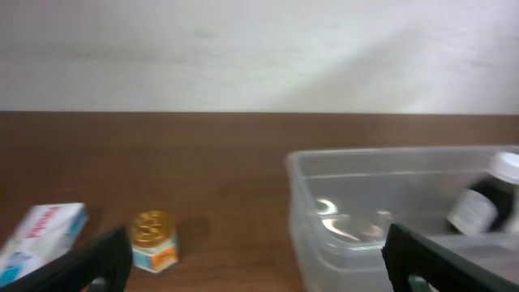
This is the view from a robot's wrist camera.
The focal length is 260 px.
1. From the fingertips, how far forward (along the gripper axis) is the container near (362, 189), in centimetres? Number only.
20.1
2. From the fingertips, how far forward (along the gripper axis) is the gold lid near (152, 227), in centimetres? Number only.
12.1
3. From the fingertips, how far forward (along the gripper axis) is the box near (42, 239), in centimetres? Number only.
11.6
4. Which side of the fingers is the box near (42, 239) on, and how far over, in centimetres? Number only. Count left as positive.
21.2
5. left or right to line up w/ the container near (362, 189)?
right
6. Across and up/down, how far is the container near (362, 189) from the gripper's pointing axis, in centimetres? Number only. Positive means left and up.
-12.7, -12.0
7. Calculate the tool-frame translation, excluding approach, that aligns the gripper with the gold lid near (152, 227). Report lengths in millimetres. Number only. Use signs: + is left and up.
105, -109
